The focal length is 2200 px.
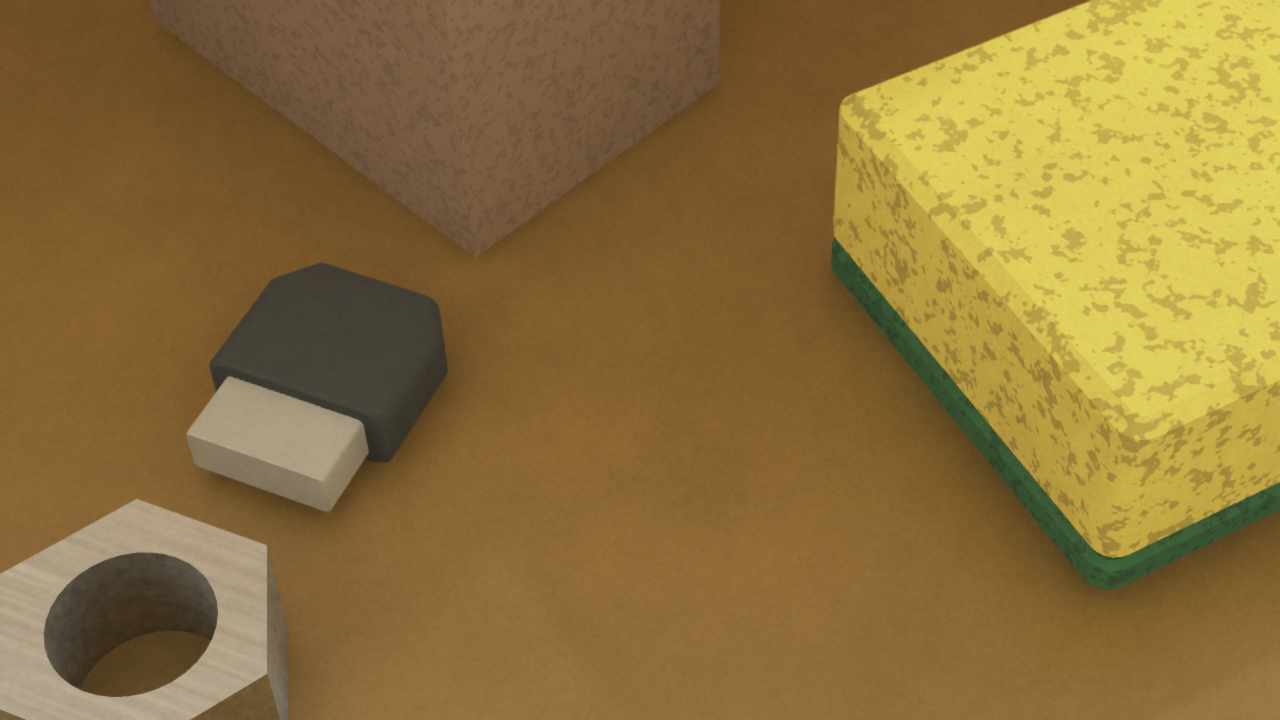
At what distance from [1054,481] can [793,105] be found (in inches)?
3.49

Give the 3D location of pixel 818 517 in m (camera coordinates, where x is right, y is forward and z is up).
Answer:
(0.023, 0.289, -0.021)

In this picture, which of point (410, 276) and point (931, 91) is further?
point (410, 276)

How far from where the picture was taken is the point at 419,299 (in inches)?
11.90

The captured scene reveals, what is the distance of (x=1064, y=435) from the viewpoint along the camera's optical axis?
26.9 cm

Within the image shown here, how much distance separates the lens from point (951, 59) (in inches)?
11.68

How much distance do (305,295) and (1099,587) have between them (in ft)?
0.37

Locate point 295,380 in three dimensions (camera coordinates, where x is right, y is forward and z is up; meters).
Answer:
(-0.046, 0.292, -0.003)

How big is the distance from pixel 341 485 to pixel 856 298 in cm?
7.8

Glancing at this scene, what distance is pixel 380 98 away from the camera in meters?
0.31

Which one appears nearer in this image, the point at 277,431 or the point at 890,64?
the point at 277,431

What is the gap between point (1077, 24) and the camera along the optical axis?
301 mm

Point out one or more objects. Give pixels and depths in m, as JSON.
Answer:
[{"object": "nut", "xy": [137, 597], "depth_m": 0.274}]

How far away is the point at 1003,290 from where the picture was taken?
271mm

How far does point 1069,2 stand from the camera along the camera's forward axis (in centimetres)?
35.4

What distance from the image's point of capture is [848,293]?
314 millimetres

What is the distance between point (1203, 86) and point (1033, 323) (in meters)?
0.05

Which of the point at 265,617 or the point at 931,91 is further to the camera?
the point at 931,91
